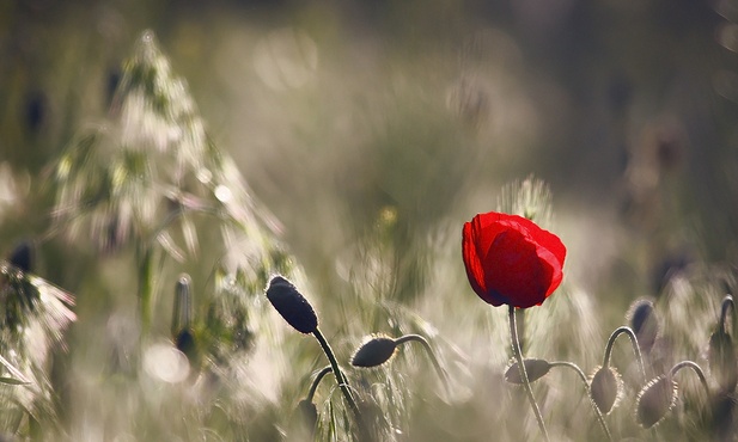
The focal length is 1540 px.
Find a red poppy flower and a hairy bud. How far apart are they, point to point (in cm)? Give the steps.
Red poppy flower: at (511, 259), depth ≈ 53.0 cm
Hairy bud: at (292, 305), depth ≈ 53.4 cm
Difference in the image plane ≈ 7.7 cm
Depth difference = 53.4 - 53.0 = 0.4 cm
Distance = √(difference in the image plane² + depth difference²) = √(7.7² + 0.4²) = 7.7 cm
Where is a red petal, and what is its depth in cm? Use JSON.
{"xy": [473, 261], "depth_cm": 54.3}
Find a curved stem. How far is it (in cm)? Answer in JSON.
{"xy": [337, 372], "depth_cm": 51.9}
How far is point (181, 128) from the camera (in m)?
0.69
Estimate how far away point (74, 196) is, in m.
0.71
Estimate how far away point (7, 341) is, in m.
0.56
